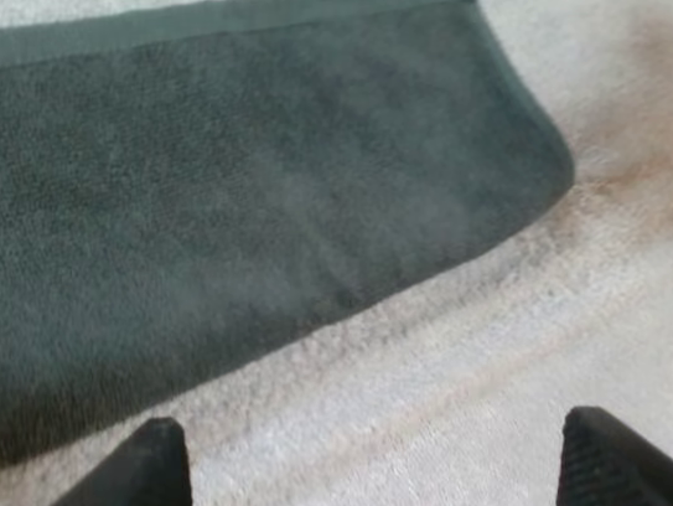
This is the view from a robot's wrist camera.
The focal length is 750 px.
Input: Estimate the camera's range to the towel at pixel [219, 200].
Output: 30.0 cm
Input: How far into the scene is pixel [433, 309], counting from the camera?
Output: 34.8 cm
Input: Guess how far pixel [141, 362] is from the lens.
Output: 27.2 cm
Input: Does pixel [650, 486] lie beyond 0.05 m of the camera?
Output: yes
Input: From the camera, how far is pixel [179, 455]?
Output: 10.0 cm
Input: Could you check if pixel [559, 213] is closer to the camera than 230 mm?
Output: no
